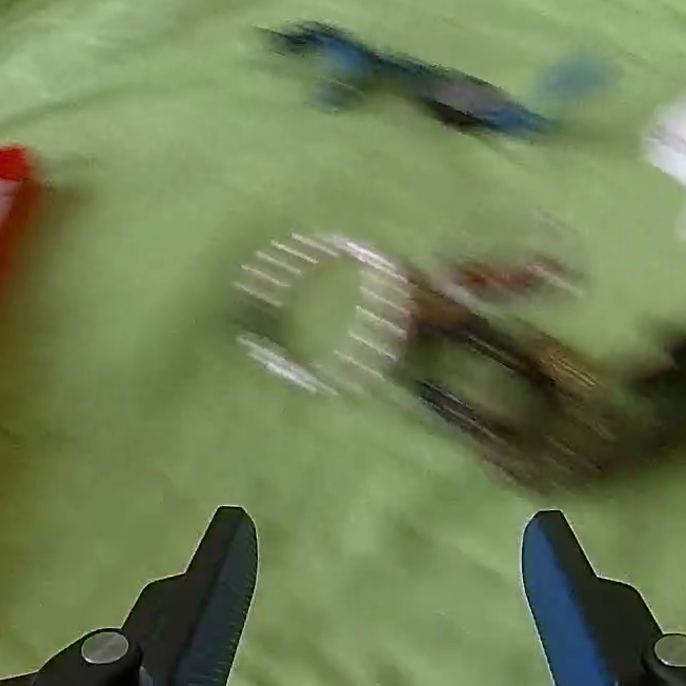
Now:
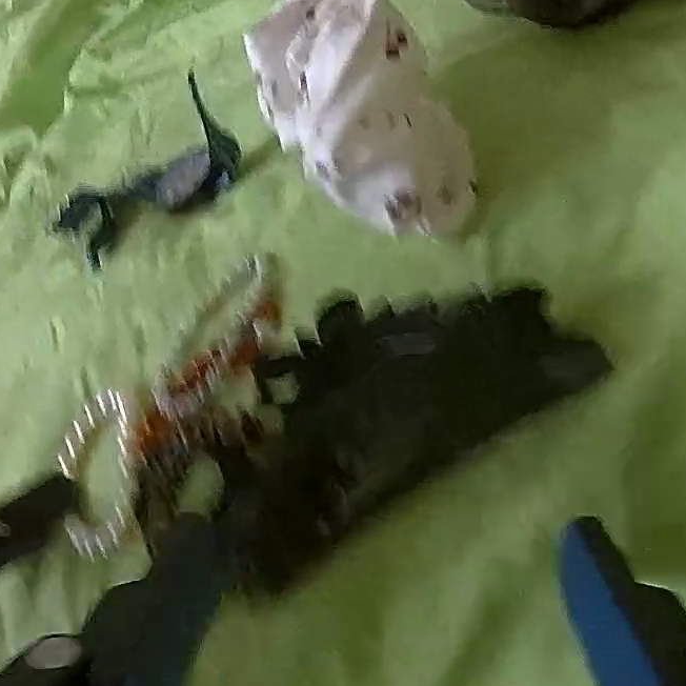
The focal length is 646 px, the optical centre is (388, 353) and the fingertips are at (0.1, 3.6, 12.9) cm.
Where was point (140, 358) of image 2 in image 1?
[395, 226]
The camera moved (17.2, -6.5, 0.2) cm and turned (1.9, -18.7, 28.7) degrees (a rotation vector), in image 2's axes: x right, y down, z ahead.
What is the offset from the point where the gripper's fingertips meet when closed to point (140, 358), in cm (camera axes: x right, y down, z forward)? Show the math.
In image 1: (395, 226)
Lens distortion: small
With the camera's turn undone = (395, 226) rotated by (-1.9, 18.7, -28.7) degrees = (543, 202)
Disparity in x = 543 - 140 = 403 px
Pixels from centre = 543 - 388 = 155 px
Depth = (focal length * move right - pixels from centre * move ahead) / disparity = (646 * 17.2 - 155 * 0.2) / 403 = (11111.2 - 31) / 403 = 11080.2 / 403 = 27.5 cm
Right of the camera: about -11.1 cm
Down from the camera: about 0.2 cm
Offset = (right, down, depth) - fingertips = (-11.1, 0.2, 27.5) - (0.1, 3.6, 12.9) = (-11.2, -3.4, 14.6) cm
If I closed now, would that point be between the fingertips? no
